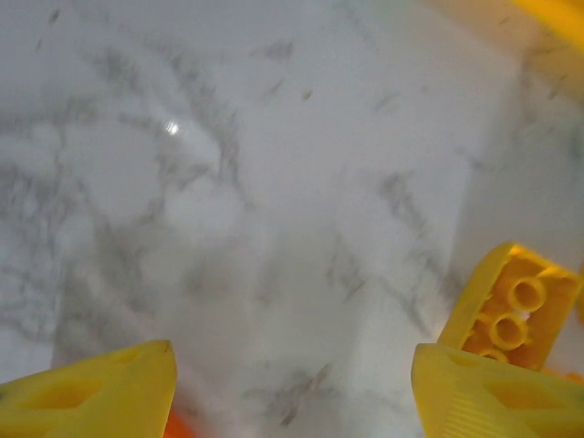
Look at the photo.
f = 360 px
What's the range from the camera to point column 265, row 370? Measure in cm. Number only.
16.3
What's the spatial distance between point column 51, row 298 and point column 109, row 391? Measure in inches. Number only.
5.2
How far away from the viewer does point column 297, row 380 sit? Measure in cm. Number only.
16.2
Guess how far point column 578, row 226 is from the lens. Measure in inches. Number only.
6.4
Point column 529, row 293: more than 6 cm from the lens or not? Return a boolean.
true
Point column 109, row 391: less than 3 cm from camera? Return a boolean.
false
